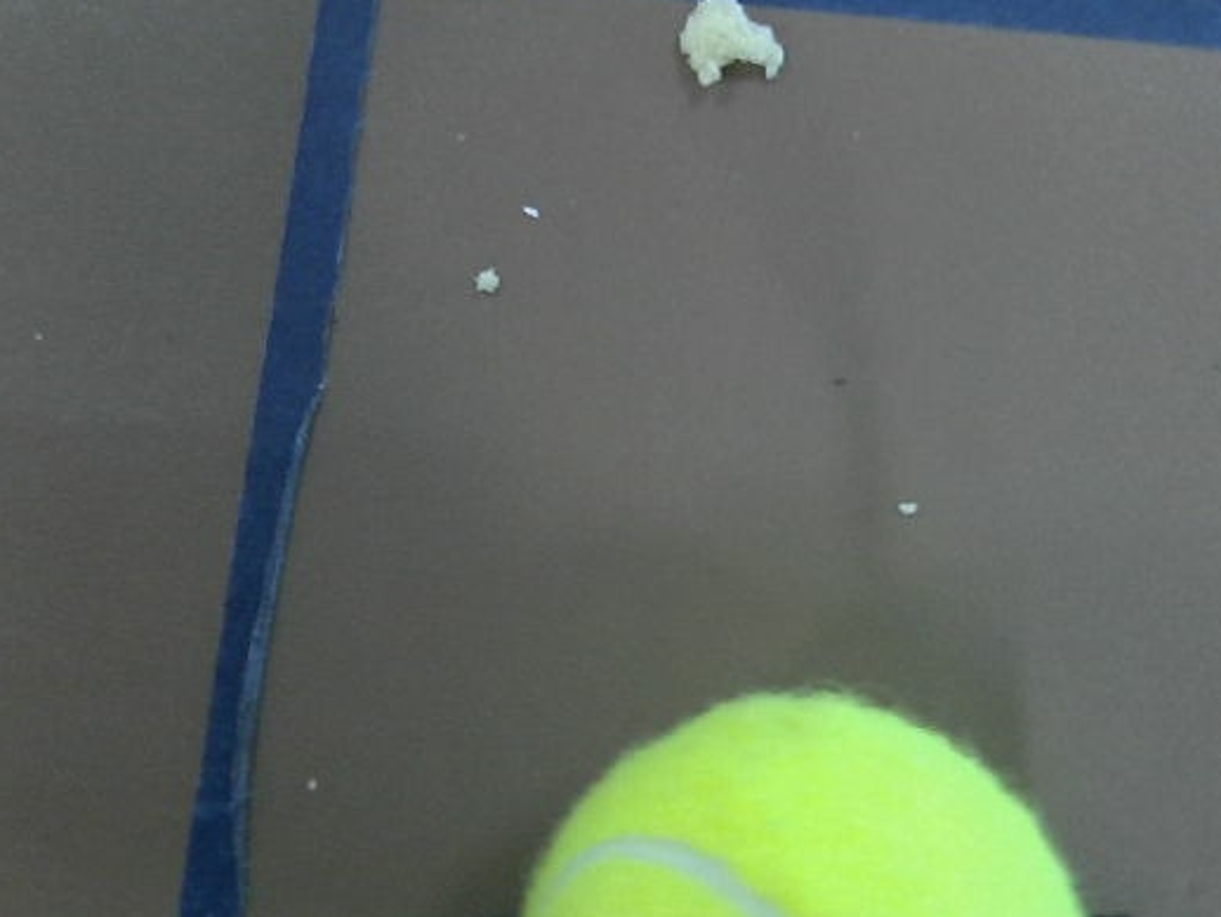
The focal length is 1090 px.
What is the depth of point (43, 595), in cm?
16.6
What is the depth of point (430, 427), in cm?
17.0
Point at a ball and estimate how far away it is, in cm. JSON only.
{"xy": [788, 807], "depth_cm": 12.3}
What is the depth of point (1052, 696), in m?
0.166
